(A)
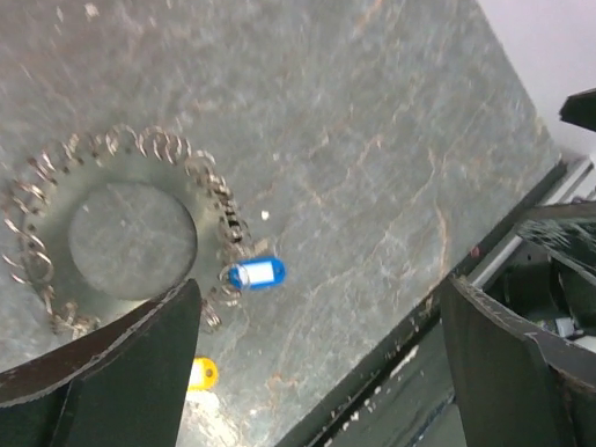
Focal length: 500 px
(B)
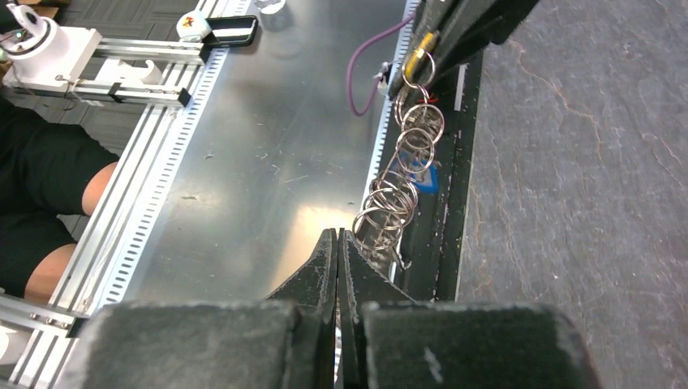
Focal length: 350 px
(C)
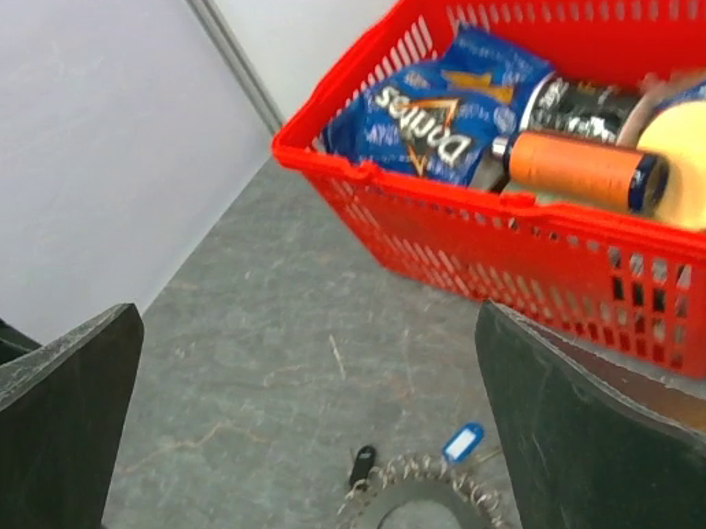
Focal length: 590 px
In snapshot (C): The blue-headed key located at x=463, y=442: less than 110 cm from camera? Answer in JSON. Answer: {"result": true}
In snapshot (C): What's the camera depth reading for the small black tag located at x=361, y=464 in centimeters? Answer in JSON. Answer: {"result_cm": 61.8}
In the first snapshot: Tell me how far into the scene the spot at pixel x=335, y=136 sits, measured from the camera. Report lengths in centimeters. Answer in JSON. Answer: {"result_cm": 47.9}
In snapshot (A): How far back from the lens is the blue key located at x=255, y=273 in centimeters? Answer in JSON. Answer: {"result_cm": 39.3}
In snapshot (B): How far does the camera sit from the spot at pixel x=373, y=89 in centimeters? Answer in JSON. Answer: {"result_cm": 62.6}
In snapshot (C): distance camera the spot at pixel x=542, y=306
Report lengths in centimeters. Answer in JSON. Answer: {"result_cm": 59.5}
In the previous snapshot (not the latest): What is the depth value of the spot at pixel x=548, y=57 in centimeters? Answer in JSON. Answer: {"result_cm": 60.1}
